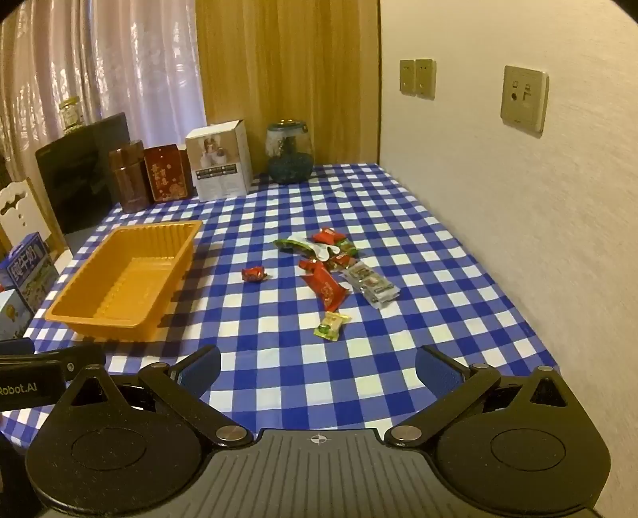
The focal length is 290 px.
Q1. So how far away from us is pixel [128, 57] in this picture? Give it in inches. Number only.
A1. 42.2

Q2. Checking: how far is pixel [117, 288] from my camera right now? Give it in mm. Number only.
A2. 467

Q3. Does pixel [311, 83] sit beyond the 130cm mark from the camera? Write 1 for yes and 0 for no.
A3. 0

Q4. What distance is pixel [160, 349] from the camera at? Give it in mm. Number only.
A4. 360

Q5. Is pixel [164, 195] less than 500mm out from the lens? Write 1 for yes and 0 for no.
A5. 0

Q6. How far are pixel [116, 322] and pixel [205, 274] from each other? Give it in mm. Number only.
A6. 195

